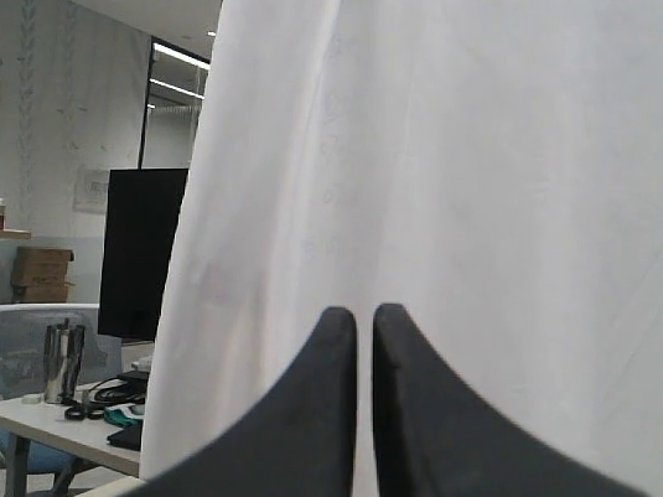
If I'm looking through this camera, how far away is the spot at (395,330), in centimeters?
10.4 cm.
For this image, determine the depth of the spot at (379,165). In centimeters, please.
83.4 cm.
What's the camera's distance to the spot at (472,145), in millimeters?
785 mm.
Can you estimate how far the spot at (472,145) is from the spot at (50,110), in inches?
202.5 in.
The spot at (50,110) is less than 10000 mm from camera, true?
Yes.
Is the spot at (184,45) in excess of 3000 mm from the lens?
Yes.
